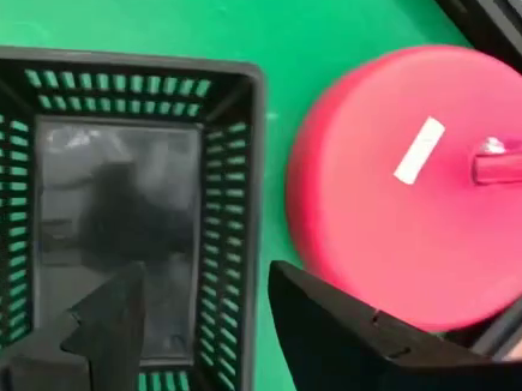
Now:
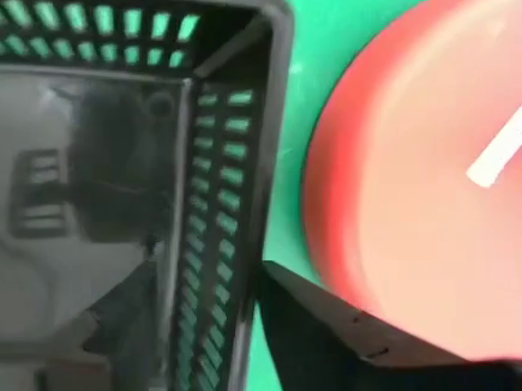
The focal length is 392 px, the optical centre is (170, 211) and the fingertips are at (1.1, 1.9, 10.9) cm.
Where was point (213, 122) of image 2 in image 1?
[219, 153]
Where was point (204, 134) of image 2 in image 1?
[215, 159]
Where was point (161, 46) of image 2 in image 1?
[184, 101]
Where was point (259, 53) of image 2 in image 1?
[246, 103]
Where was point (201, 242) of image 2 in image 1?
[216, 249]
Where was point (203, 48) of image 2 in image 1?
[211, 102]
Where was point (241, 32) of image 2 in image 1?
[234, 89]
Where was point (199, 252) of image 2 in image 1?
[215, 257]
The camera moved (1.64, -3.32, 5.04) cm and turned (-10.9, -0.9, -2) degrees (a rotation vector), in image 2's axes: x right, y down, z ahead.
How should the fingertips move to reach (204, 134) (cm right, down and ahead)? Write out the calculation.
Same point in image 1: (215, 159)
Lens distortion: small
Corrected for the turn = (215, 159) rotated by (10.9, 0.9, 2) degrees = (227, 82)
Shift in y = 82 − 134 = -52 px
Pixels from centre = 82 − 211 = -129 px
Depth = (focal length × move down − pixels from centre × move ahead) ÷ shift = (392 × (-3.32) − (-129) × 5.04) ÷ (-52) = (-1301.44 − (-650.16)) ÷ (-52) = -651.28 ÷ (-52) = 12.5 cm
Right of the camera = (x − centre x) × depth ÷ focal length = (204 − 170) × 12.5 ÷ 392 = 1.1 cm
Down from the camera = (y − centre y) × depth ÷ focal length = (134 − 211) × 12.5 ÷ 392 = -2.5 cm
From the fingertips = (right, down, depth) − fingertips = (1.1, -2.5, 12.5) − (1.1, 1.9, 10.9) = (0.0, -4.4, 1.6) cm
Between the fingers? no
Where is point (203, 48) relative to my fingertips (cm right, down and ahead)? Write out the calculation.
Same point in image 1: (211, 102)
Lens distortion: small
Corrected for the turn = (211, 102) rotated by (10.9, 0.9, 2) degrees = (226, 18)
Shift in y = 18 − 48 = -30 px
Pixels from centre = 18 − 211 = -193 px
Depth = (focal length × move down − pixels from centre × move ahead) ÷ shift = (392 × (-3.32) − (-193) × 5.04) ÷ (-30) = (-1301.44 − (-972.72)) ÷ (-30) = -328.72 ÷ (-30) = 11.0 cm
Right of the camera = (x − centre x) × depth ÷ focal length = (203 − 170) × 11.0 ÷ 392 = 0.9 cm
Down from the camera = (y − centre y) × depth ÷ focal length = (48 − 211) × 11.0 ÷ 392 = -4.6 cm
From the fingertips = (right, down, depth) − fingertips = (0.9, -4.6, 11.0) − (1.1, 1.9, 10.9) = (-0.2, -6.5, 0.1) cm
Between the fingers? no
